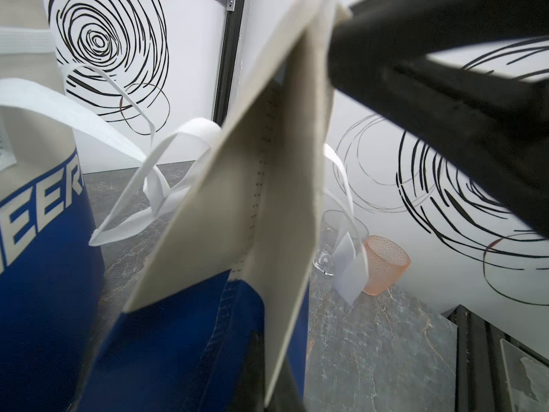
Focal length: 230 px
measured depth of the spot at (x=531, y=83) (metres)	0.069
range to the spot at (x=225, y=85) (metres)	0.673
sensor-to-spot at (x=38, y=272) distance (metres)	0.133
